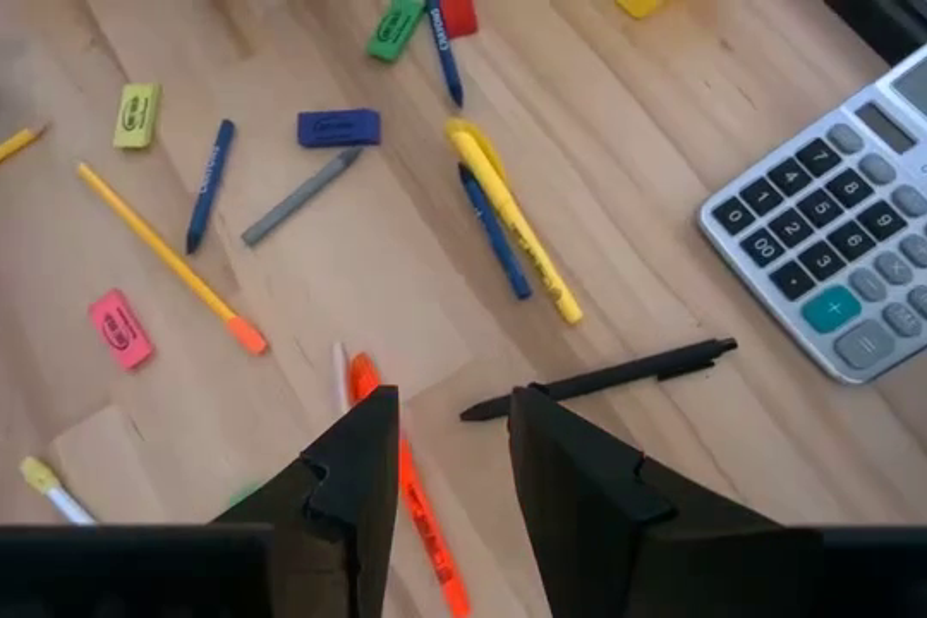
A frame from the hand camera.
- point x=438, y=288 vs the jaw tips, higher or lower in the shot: Higher.
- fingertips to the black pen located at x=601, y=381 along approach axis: 16.0 centimeters.
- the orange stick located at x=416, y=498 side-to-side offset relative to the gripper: 0.6 centimeters to the left.
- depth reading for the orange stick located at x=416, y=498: 28.0 centimeters.
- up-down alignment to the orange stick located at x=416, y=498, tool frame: 13.0 centimeters down.
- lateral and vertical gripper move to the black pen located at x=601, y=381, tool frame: 8.9 centimeters to the right, 7.7 centimeters down.
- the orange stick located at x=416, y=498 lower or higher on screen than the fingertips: Lower.
